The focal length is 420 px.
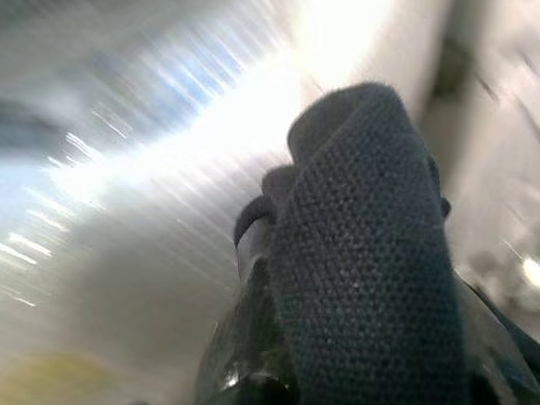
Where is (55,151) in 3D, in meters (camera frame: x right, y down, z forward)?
(-0.111, -0.027, 0.225)

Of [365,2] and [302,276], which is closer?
[302,276]

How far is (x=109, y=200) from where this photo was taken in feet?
0.79

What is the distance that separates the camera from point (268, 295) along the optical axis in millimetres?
68

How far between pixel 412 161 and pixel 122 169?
213mm

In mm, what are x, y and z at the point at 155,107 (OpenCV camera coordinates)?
(-66, -55, 248)

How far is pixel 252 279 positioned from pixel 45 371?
0.714 ft

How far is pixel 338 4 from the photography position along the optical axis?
308 millimetres

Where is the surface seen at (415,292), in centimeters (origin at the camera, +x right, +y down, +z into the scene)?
(1.9, 1.2, 5.4)

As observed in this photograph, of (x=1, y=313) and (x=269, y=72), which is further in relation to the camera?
(x=269, y=72)

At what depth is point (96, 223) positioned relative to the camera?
9.28 inches

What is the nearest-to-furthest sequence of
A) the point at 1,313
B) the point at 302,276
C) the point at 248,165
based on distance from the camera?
the point at 302,276
the point at 1,313
the point at 248,165

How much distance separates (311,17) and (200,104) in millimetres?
107

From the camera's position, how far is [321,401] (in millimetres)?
57

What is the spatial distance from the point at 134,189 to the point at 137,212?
1.3 centimetres

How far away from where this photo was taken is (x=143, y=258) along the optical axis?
9.81 inches

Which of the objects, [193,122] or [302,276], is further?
[193,122]

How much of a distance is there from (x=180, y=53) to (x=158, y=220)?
98mm

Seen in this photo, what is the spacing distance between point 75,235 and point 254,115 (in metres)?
0.13

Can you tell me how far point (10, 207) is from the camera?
0.708ft

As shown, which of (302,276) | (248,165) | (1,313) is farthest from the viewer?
(248,165)

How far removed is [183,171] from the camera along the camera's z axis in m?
0.26

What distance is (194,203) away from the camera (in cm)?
26.4
